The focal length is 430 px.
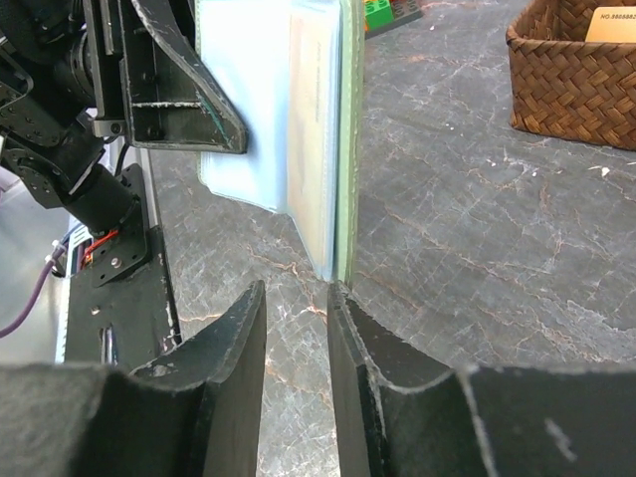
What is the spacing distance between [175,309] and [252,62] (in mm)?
256

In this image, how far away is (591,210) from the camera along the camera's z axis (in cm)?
28.2

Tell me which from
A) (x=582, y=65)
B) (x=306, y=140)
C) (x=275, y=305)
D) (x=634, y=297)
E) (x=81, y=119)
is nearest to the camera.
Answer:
(x=306, y=140)

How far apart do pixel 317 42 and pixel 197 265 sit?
0.285 metres

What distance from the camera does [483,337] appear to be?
0.852 feet

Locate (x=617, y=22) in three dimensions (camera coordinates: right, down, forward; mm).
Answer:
(218, -158, 320)

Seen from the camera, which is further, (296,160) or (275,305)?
(275,305)

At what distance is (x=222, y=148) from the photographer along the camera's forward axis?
0.215 meters

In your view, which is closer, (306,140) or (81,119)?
(306,140)

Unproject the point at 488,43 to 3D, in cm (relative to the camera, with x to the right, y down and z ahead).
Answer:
(17.0, -19.5, 43.5)

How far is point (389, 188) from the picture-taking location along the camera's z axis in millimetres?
365

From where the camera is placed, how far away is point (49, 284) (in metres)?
0.484

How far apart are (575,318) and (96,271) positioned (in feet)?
1.409

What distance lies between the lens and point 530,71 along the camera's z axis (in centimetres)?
30.1

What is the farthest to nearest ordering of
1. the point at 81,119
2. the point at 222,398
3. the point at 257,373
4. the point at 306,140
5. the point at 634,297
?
the point at 81,119 > the point at 634,297 > the point at 306,140 > the point at 257,373 > the point at 222,398

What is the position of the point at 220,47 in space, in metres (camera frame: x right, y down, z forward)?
(-0.048, -0.093, 0.208)

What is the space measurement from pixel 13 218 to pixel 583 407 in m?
0.775

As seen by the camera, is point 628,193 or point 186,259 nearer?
point 628,193

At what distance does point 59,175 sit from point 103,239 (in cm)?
9.1

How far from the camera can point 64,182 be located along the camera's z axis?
1.329 feet

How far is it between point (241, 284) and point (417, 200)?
0.161 metres

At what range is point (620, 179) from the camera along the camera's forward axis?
0.943ft

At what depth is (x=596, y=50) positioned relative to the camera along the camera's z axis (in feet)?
0.856
